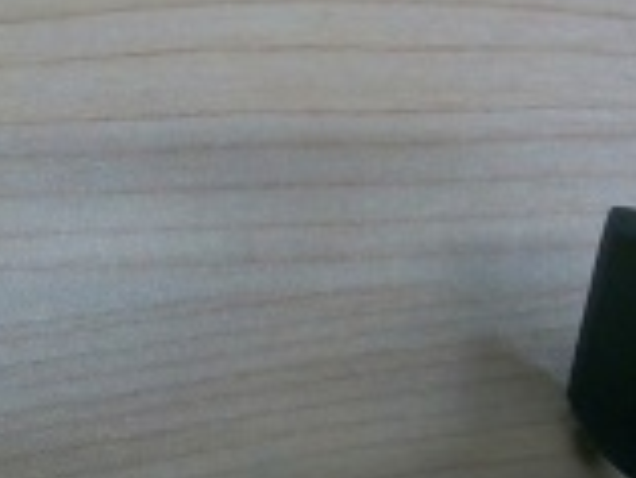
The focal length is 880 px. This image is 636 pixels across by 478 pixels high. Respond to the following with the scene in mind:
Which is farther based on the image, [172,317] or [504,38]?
[504,38]

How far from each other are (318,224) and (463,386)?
0.026 m

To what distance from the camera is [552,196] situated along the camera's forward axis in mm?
124

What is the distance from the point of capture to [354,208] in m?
0.118

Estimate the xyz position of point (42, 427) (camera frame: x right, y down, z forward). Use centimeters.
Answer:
(-3.2, 2.2, 9.8)

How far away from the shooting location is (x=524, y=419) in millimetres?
110

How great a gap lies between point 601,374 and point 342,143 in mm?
43

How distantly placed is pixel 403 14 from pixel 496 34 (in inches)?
0.53

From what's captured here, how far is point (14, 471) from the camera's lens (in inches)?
3.74

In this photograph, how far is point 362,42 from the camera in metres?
0.129

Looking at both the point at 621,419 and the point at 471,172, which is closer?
the point at 621,419

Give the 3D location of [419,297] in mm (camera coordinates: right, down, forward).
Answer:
(12, 7, 114)

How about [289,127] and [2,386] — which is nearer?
[2,386]

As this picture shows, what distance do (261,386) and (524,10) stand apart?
70 millimetres

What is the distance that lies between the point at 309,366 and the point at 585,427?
0.031 meters

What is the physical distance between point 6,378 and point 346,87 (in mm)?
61

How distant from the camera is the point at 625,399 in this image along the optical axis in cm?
9.1

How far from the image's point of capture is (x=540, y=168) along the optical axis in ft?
0.411

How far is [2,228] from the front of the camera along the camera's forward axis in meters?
0.107

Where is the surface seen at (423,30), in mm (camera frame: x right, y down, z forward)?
(14, -30, 132)

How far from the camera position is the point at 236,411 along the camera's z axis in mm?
103
